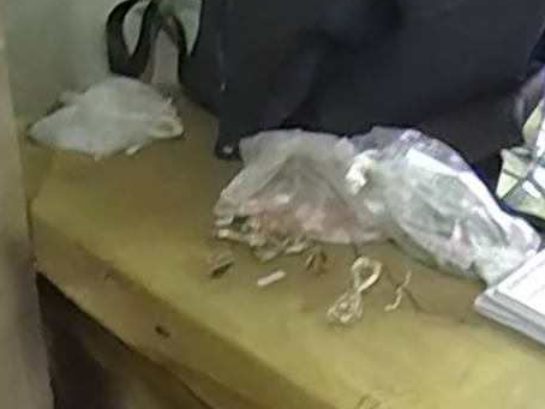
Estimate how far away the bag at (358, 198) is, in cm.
69.2
